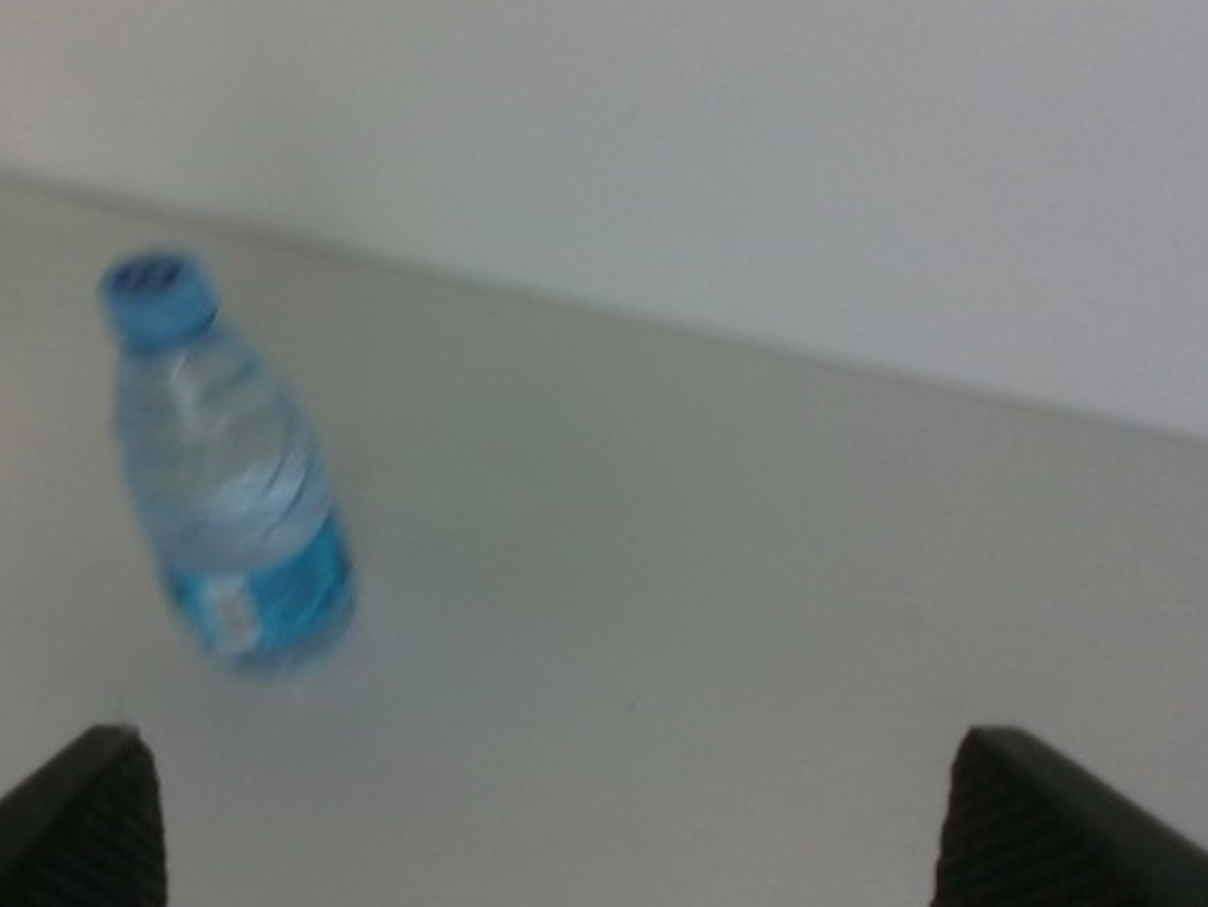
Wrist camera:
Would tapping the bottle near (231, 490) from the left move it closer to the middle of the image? yes
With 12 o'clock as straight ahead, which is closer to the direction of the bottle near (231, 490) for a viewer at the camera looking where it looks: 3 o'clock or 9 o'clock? 9 o'clock
